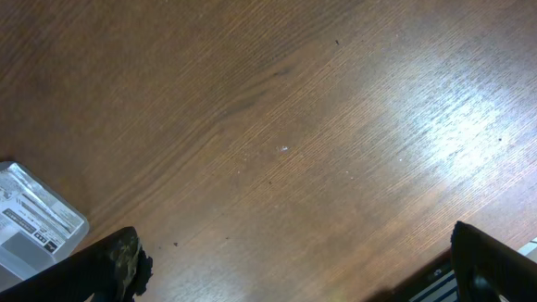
The container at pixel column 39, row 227 - right of the hand or not? (Y/N) N
Looking down the gripper's axis, how far ahead of the tips is the container? about 14.4 centimetres
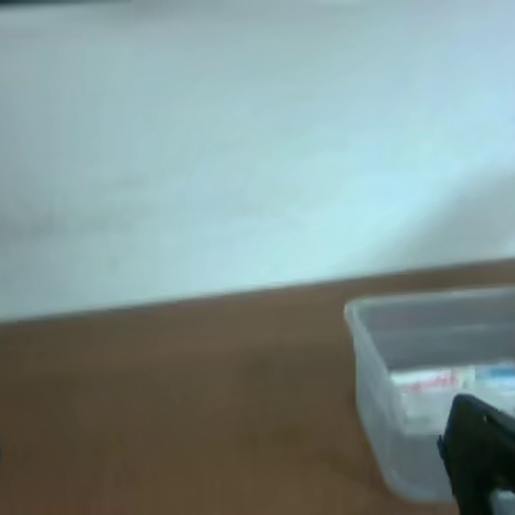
The container at pixel column 472, row 326 - right of the hand or not? (Y/N) Y
Looking down the gripper's axis, how far ahead of the tips is the container at pixel column 472, row 326? about 26.2 centimetres
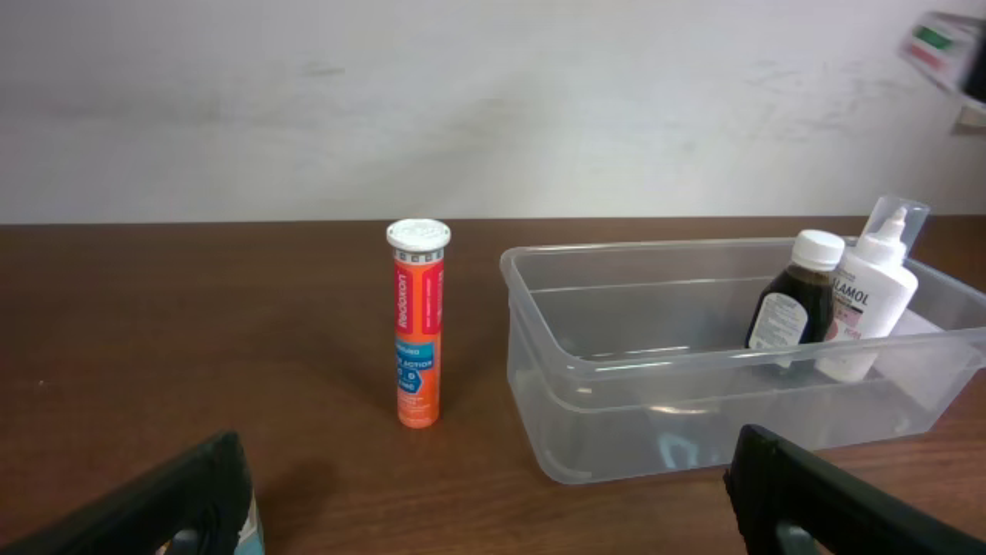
The container at pixel column 641, row 386 - right of the hand or not? (Y/N) Y
Looking down the gripper's axis, how far ahead of the tips is the container at pixel column 641, row 386? about 13.7 centimetres
